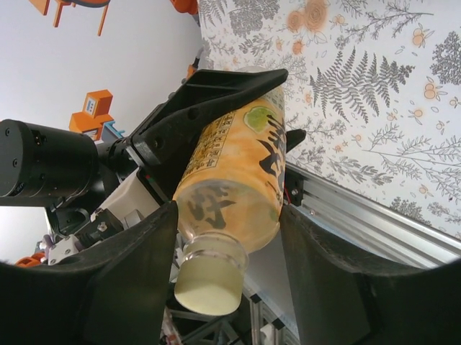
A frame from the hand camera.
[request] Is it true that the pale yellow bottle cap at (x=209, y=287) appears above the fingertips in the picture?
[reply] no
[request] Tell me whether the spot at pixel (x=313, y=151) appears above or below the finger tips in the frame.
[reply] above
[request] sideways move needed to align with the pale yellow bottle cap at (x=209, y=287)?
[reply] 0.7 cm to the left
